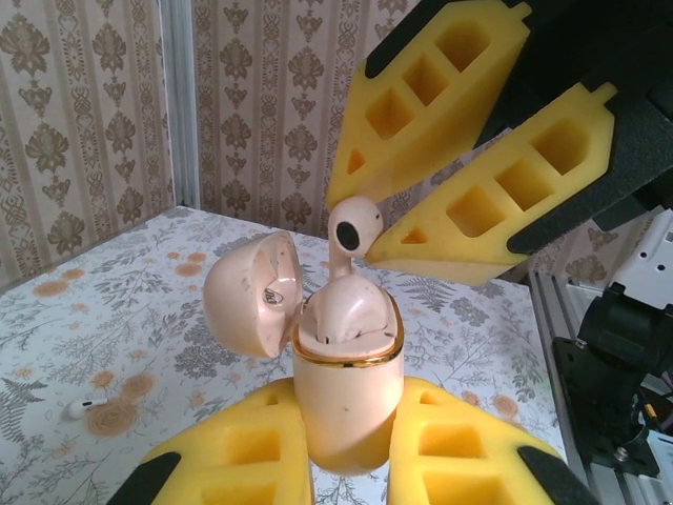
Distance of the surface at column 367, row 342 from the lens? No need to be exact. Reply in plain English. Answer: Close to 7 centimetres.
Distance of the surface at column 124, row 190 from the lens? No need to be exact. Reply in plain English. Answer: Close to 76 centimetres.
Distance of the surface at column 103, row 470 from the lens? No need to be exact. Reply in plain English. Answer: Close to 34 centimetres.
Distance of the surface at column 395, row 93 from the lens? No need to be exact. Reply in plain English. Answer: Close to 10 centimetres.
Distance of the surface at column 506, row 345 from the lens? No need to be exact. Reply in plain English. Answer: Close to 56 centimetres.
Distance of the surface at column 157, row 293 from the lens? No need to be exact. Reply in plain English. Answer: Close to 58 centimetres.
